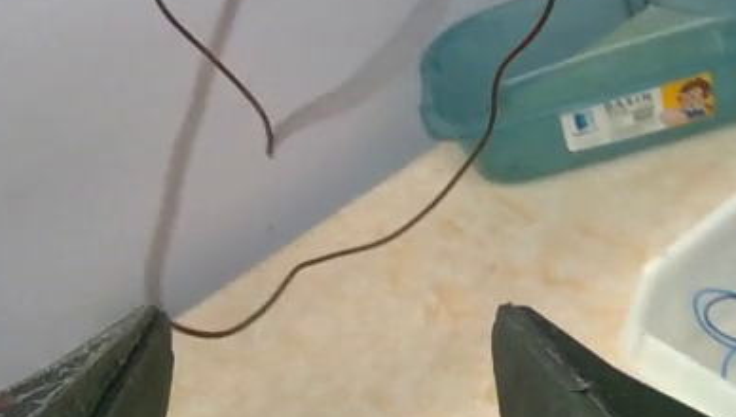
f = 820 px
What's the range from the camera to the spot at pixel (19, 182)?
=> Around 75.3 centimeters.
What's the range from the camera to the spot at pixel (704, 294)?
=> Around 53.1 centimeters.
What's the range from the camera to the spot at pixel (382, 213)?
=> Around 82.7 centimeters.
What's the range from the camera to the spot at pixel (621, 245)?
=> Around 65.5 centimeters.
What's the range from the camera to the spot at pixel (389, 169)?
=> Around 92.5 centimeters.
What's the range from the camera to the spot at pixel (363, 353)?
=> Around 67.2 centimeters.
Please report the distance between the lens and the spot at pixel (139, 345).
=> Around 12.6 centimeters.
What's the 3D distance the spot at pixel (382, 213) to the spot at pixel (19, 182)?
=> Around 34.5 centimeters.
